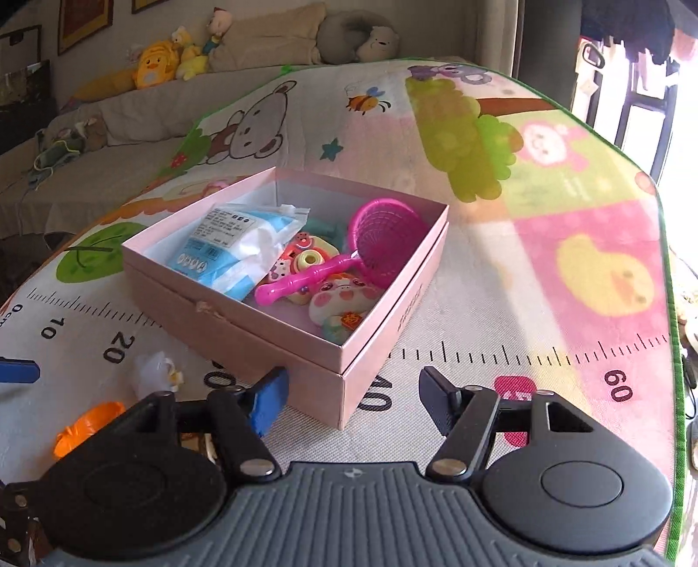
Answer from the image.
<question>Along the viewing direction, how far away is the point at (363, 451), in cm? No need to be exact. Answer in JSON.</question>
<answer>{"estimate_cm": 17}</answer>
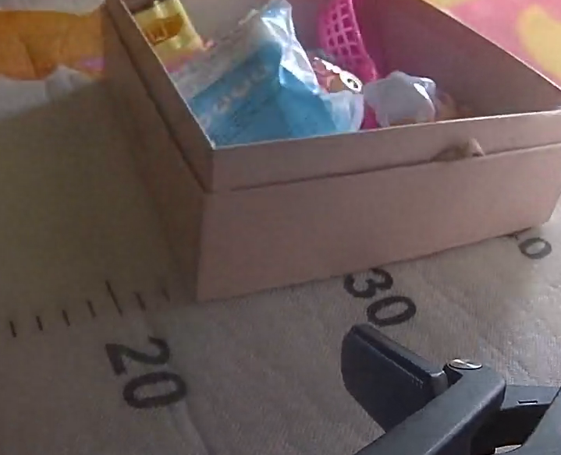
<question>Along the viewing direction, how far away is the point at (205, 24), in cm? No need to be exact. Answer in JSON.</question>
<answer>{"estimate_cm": 34}</answer>
